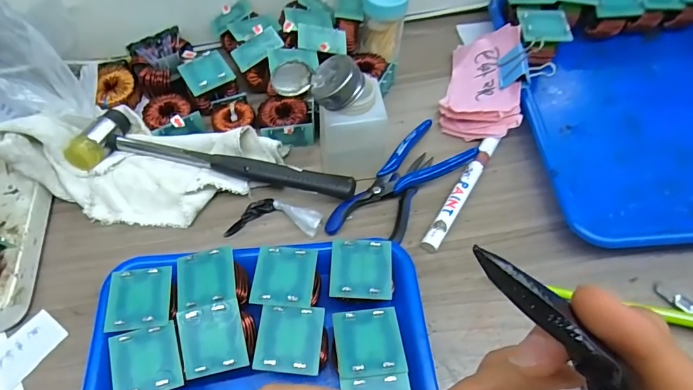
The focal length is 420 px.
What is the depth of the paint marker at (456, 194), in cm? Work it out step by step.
Opposite edges: (493, 137), (426, 250)
Physical size across the line of sight ≈ 12.1 cm
Size in pixels = √((493 − 426)² + (250 − 137)²) = 131 px
Distance from the camera = focal length × physical size ÷ size in pixels = 420 × 12.1 ÷ 131 = 38.8 cm
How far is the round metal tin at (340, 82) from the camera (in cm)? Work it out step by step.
Opposite edges: (316, 102), (356, 63)
Physical size across the line of sight ≈ 4.4 cm
Size in pixels = √((356 − 316)² + (102 − 63)²) = 56 px
Distance from the camera = focal length × physical size ÷ size in pixels = 420 × 4.4 ÷ 56 = 33.0 cm
